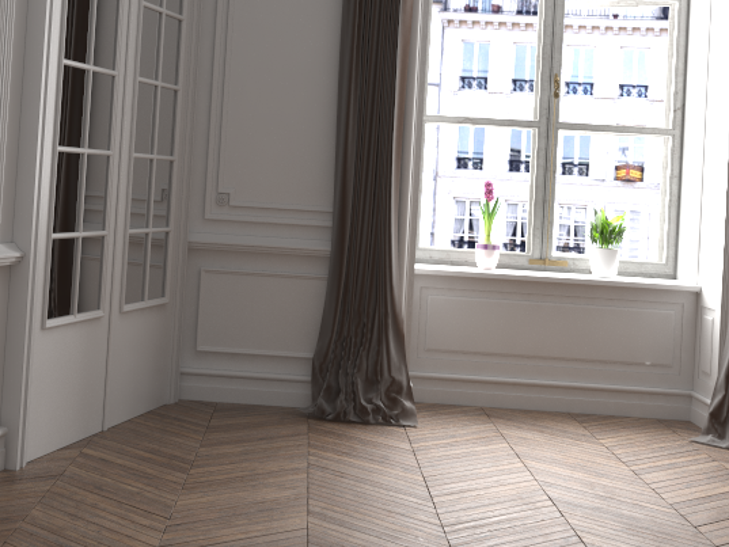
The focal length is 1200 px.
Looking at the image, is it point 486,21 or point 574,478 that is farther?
point 486,21

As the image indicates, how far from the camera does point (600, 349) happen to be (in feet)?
20.9

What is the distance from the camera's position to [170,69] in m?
5.46

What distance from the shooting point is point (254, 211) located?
5897 millimetres

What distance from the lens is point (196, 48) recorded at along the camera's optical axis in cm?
568

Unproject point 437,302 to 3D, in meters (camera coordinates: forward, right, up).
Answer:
(6.32, 0.37, -0.14)

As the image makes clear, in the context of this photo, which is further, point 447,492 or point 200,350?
point 200,350

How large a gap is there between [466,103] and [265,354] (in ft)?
13.5

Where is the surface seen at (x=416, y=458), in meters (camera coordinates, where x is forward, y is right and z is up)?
(5.07, 0.20, -0.75)

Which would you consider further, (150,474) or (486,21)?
(486,21)

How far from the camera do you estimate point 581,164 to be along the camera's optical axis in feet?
31.1

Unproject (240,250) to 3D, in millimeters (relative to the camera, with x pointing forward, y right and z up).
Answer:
(5870, -605, 113)

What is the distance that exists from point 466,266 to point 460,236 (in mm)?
2921

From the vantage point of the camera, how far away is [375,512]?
165 inches

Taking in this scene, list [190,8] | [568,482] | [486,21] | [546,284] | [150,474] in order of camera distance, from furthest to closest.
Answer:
[486,21], [546,284], [190,8], [568,482], [150,474]

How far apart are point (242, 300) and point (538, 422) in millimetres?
1552

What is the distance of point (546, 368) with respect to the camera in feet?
20.9

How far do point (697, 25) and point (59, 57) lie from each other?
142 inches

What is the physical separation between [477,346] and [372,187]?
3.59ft

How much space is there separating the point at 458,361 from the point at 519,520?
2139 mm

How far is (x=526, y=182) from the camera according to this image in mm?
9500

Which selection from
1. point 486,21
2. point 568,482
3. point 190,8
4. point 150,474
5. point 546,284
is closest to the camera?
point 150,474

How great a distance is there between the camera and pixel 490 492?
4604mm
